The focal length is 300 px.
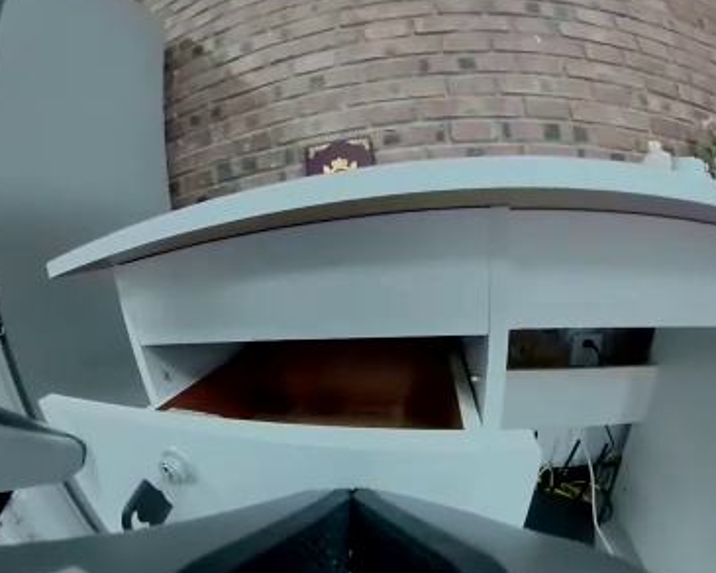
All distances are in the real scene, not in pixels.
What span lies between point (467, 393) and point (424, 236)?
0.410 ft

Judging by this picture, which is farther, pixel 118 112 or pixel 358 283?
pixel 118 112

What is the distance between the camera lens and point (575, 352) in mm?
655

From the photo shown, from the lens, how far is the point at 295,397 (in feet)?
1.357

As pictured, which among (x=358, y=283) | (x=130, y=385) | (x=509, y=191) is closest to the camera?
(x=509, y=191)

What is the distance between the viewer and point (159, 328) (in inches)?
9.00

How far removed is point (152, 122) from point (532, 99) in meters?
0.934

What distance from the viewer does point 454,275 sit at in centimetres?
17.4

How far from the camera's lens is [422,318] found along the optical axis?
0.595 ft

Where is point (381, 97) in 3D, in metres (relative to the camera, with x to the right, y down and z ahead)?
(0.055, -0.450, 0.666)

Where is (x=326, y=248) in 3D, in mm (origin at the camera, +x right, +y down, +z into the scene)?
(-20, -24, 187)

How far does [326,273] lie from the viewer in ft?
0.623

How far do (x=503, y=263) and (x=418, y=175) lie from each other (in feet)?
0.284

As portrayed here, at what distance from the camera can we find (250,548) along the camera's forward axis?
0.050m

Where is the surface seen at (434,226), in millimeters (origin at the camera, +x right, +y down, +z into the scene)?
(44, -35, 172)

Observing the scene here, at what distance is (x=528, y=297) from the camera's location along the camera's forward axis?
178 mm

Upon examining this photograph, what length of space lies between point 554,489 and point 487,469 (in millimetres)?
861

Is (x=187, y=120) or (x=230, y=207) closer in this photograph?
(x=230, y=207)

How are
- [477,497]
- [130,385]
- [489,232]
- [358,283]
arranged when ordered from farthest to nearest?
[130,385] > [358,283] > [489,232] > [477,497]

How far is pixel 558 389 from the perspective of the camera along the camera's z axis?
542 mm

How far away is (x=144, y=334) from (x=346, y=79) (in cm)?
71.9

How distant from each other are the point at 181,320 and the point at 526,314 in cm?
25.9

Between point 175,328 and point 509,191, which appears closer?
point 509,191
